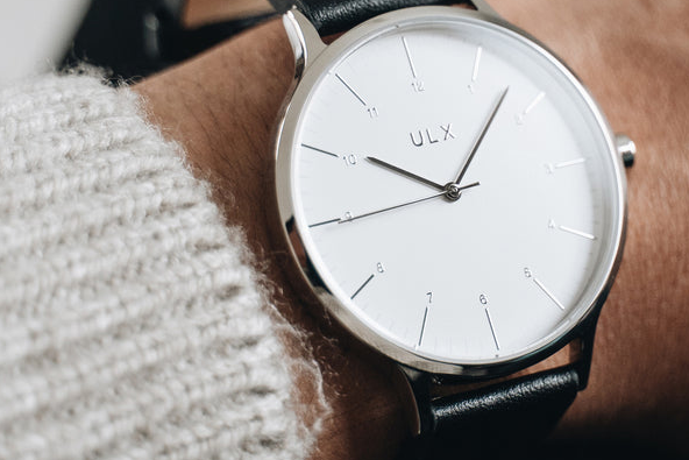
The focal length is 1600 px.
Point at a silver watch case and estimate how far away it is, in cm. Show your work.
Position in the image: (291, 233)
Edge pixels: (285, 14), (582, 377)
Apparent size = √((582 − 285)² + (377 − 14)²) = 469 px
True size ≈ 5.1 cm
Depth = focal length × true size ÷ apparent size = 1600 × 5.1 ÷ 469 = 17.4 cm
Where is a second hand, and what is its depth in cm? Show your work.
Position in the image: (392, 206)
Edge pixels: (309, 227), (478, 183)
Apparent size = √((478 − 309)² + (227 − 183)²) = 175 px
True size ≈ 1.9 cm
Depth = focal length × true size ÷ apparent size = 1600 × 1.9 ÷ 175 = 17.4 cm
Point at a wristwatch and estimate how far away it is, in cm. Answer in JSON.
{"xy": [426, 168], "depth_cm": 17.9}
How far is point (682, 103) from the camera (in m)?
0.205
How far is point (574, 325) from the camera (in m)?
0.178
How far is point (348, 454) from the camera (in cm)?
17.7
